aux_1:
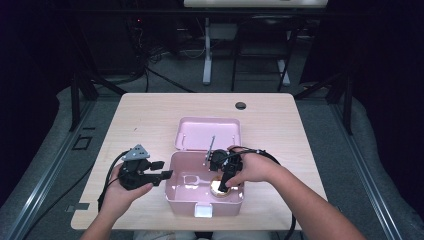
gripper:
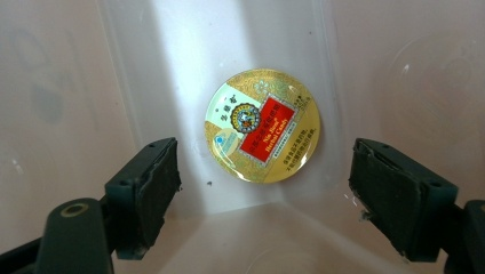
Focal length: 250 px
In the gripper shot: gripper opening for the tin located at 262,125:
6.8 cm.
